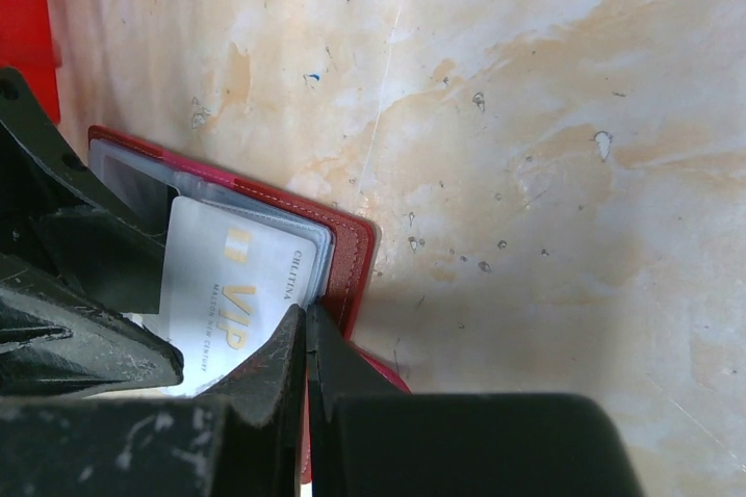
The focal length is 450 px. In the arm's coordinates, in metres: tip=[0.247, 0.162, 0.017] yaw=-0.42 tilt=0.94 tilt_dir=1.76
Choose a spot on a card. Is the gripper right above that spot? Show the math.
Card: pixel (237, 273)
Going straight down, the gripper lands at: (322, 308)
Error right in the picture ~ -0.025 m
Error up in the picture ~ 0.012 m
Picture right, in the arm's axes = (cos(yaw), sin(yaw)) = (cos(-0.42), sin(-0.42)) = (0.913, -0.408)
Picture up, in the arm's axes = (-sin(yaw), cos(yaw)) = (0.408, 0.913)
Move = error right * picture right + error up * picture up = -0.025 * (0.913, -0.408) + 0.012 * (0.408, 0.913) = (-0.018, 0.021) m
Goal = tip + move = (0.247, 0.162) + (-0.018, 0.021) = (0.229, 0.183) m
Distance to move = sqrt((-0.018)**2 + 0.021**2) = 0.028 m
Lined up (within 0.02 m)? 0.028 >= 0.02, so no
